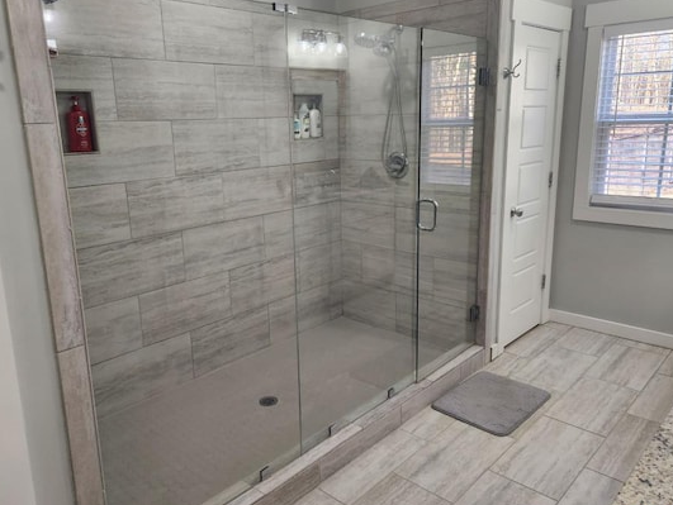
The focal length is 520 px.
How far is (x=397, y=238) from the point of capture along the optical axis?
11.4 ft

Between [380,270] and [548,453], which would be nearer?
[548,453]

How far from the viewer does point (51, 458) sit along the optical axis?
145 centimetres

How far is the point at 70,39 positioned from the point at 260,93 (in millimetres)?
1131

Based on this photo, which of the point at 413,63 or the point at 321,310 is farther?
the point at 321,310

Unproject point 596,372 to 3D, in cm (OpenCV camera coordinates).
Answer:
(160, 74, 332)

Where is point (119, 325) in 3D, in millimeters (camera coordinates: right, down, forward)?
(-1155, 391, 2754)

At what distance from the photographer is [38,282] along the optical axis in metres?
1.35

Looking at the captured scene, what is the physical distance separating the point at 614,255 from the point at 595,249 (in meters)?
0.12

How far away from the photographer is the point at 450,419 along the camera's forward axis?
287 centimetres

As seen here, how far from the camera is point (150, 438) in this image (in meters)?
2.60

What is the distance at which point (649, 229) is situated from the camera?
11.5ft

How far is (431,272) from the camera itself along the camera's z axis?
11.3ft

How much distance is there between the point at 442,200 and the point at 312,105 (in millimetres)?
1041

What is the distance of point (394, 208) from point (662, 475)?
2488mm

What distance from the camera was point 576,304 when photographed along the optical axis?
3947 millimetres

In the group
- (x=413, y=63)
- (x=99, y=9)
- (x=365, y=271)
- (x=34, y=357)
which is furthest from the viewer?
(x=365, y=271)

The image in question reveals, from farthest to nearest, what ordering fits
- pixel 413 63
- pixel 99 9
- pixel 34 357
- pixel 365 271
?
1. pixel 365 271
2. pixel 413 63
3. pixel 99 9
4. pixel 34 357

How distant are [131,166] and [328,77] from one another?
137cm

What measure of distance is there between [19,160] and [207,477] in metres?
1.58

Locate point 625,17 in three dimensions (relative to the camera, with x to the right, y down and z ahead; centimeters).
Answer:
(180, -147, 331)

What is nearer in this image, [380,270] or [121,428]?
[121,428]

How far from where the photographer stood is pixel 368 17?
3512 millimetres
